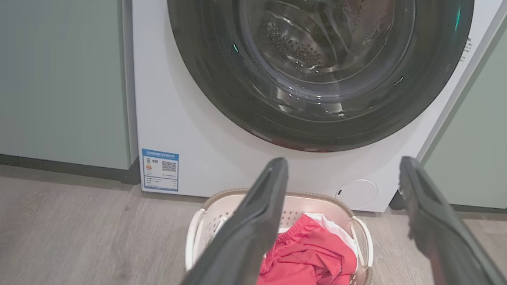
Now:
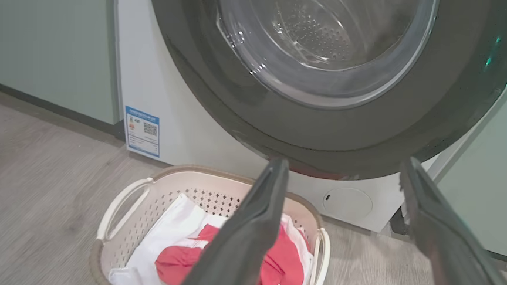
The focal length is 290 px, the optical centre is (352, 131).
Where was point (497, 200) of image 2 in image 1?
[473, 164]
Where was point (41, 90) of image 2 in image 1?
[42, 150]
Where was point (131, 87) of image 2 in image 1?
[148, 129]
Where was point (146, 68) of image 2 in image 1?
[165, 111]
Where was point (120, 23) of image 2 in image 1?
[137, 74]
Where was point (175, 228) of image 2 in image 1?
hidden
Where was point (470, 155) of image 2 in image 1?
[450, 133]
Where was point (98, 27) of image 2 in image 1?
[111, 80]
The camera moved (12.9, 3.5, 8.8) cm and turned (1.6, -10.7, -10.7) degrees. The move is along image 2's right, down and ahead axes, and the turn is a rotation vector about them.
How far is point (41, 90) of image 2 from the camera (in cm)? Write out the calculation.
In image 1: (42, 150)
Lens distortion: too large to triangulate
Depth ≈ 54.2 cm
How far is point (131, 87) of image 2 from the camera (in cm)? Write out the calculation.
In image 1: (148, 129)
Lens distortion: small
Without the rotation = (148, 129) rotated by (-1.6, 10.7, 10.7) degrees = (223, 108)
Shift in x = 223 - 131 = 92 px
Pixels from centre = 223 - 352 = -129 px
Depth = (focal length * move right - pixels from centre * move ahead) / shift = (290 * 12.9 - (-129) * 8.8) / 92 = (3741 - (-1135.2)) / 92 = 4876.2 / 92 = 53.0 cm
